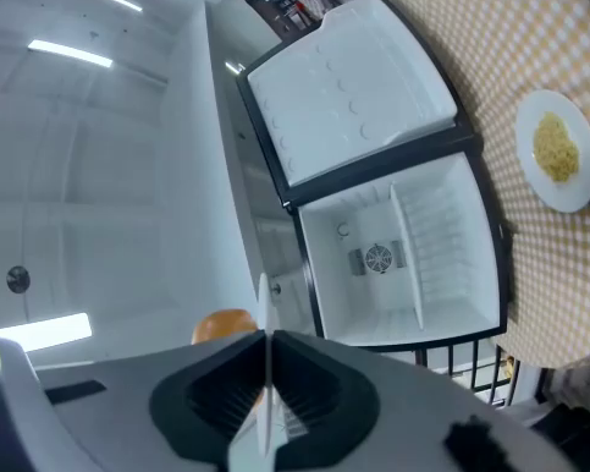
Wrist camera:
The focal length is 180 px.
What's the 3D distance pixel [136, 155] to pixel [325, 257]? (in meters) About 3.23m
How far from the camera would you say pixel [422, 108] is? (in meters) About 0.29m
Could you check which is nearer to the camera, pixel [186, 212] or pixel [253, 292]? Pixel [253, 292]
